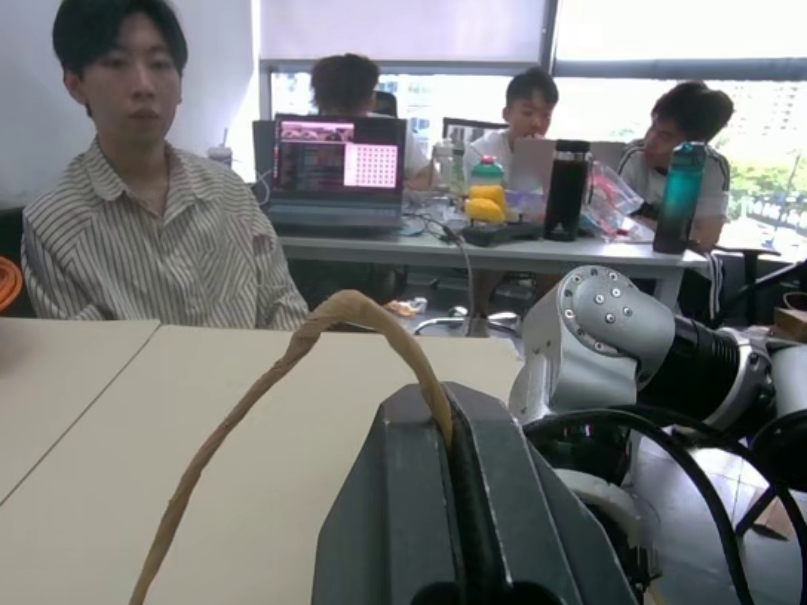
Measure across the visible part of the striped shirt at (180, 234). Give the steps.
Physical size ≈ 41.9 cm
Opposite edges: (23, 226), (277, 240)
Size in the image = √((277 - 23)² + (240 - 226)²) = 254 px
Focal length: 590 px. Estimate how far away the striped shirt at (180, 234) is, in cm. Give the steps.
Depth = focal length × physical size / size in the image = 590 × 41.9 / 254 = 97.3 cm
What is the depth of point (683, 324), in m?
0.35
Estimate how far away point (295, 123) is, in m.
1.37
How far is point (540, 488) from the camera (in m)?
0.07
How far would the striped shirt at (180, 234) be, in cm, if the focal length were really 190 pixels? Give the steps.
Depth = focal length × physical size / size in the image = 190 × 41.9 / 254 = 31.3 cm
